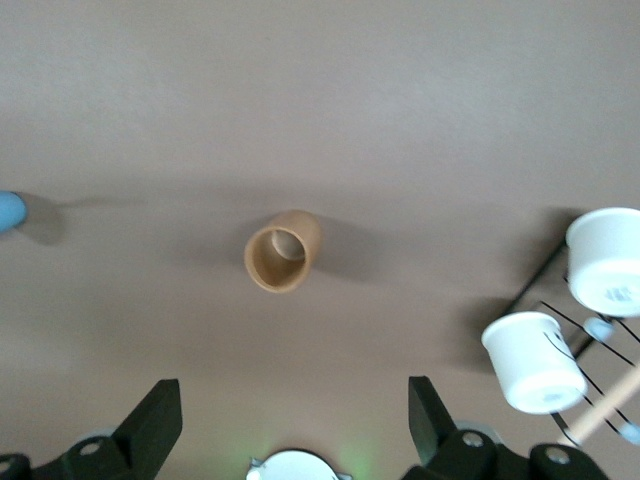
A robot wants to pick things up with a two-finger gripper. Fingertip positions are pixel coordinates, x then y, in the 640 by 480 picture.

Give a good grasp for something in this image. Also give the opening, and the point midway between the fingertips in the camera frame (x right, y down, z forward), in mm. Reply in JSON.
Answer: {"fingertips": [[271, 216], [319, 253]], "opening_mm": 90, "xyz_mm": [-40, -9, 577]}

